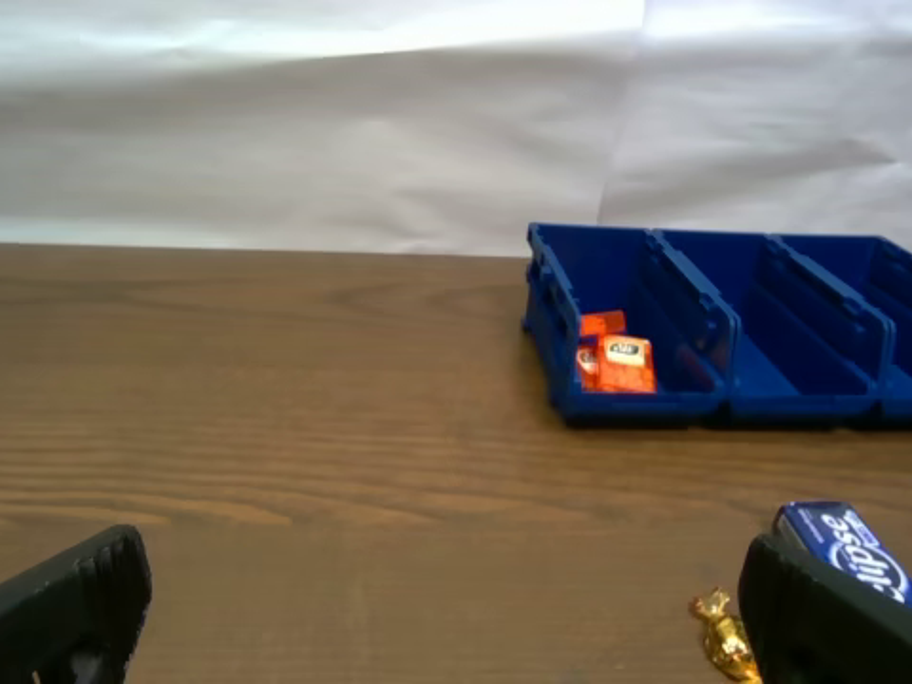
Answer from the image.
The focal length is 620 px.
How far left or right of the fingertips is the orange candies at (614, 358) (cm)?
right 10.2
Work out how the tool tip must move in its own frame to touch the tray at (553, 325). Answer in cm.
right 6.2; down 10.1; forward 31.0
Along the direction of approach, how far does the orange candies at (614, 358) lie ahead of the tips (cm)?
30.0
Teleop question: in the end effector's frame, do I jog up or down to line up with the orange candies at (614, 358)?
down
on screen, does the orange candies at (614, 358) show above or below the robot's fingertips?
above
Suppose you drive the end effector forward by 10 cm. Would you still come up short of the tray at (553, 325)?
yep
